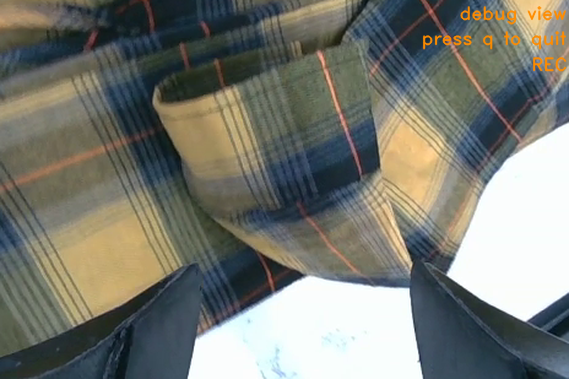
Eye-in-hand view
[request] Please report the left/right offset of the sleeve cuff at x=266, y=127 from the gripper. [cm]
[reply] Best guess: 1.5 centimetres left.
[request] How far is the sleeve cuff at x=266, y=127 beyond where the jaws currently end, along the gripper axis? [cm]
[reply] 6.9 centimetres along the approach axis.
